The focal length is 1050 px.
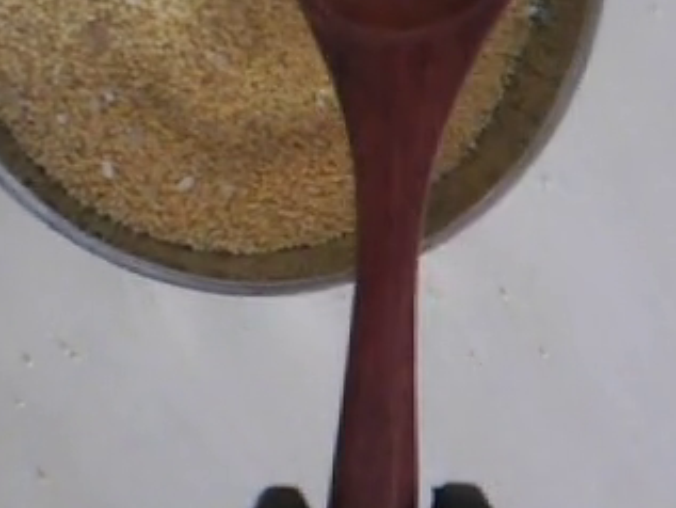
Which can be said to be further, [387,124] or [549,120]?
[549,120]

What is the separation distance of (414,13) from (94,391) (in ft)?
0.560

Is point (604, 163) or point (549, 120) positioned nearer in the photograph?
point (549, 120)

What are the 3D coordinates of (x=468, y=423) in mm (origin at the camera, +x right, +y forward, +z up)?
(36, 292, -48)

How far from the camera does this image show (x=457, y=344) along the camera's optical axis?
0.949 ft

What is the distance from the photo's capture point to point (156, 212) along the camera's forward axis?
0.749 ft

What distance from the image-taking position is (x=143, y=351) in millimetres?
274

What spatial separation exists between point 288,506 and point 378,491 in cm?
1.2

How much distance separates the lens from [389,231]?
11.8cm

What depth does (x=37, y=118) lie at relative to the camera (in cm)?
22.0

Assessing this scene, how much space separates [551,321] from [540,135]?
86mm

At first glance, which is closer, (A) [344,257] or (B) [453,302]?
(A) [344,257]

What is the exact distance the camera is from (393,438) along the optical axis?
0.343 feet

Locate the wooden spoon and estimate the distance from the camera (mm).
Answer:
(384, 242), 117 mm

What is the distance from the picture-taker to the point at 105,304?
0.891 feet

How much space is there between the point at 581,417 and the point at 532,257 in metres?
0.049

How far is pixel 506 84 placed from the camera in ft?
0.792

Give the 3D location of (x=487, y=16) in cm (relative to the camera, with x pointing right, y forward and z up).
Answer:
(1.9, 13.5, 3.0)
